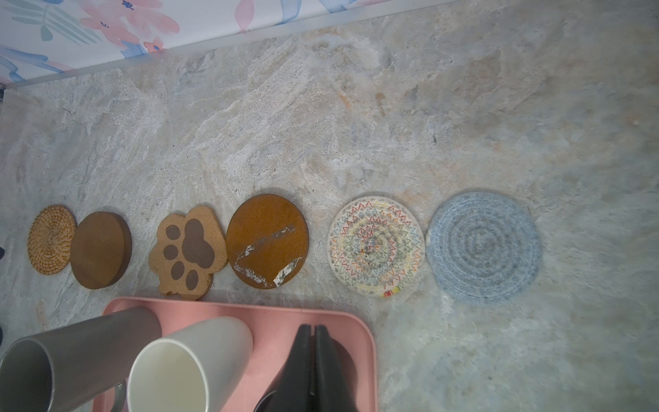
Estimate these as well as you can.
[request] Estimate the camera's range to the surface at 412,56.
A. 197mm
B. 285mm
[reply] B
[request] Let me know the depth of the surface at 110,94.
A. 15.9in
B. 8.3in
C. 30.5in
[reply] A
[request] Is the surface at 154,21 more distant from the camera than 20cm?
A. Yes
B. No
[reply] A
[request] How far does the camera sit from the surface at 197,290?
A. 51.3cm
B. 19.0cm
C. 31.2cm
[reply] C
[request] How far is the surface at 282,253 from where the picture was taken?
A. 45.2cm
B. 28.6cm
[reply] B
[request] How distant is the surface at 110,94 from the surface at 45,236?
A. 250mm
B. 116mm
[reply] A
